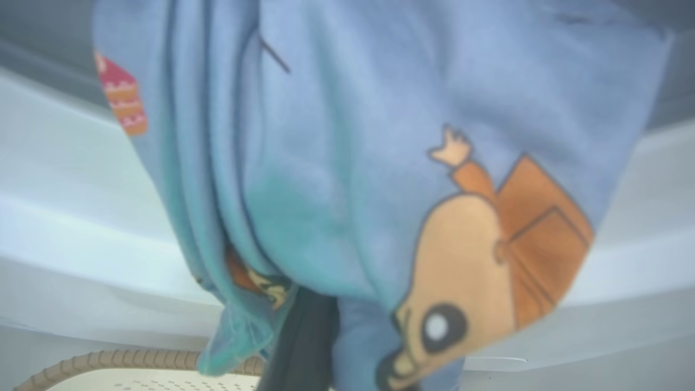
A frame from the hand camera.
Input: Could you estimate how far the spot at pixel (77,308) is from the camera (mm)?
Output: 158 mm.
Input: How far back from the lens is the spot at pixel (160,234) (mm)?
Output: 131 mm.
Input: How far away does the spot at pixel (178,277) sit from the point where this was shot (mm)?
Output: 139 mm.
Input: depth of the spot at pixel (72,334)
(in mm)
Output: 190 mm.
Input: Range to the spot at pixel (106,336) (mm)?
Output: 194 mm.
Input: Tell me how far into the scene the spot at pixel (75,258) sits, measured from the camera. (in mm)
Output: 121 mm.
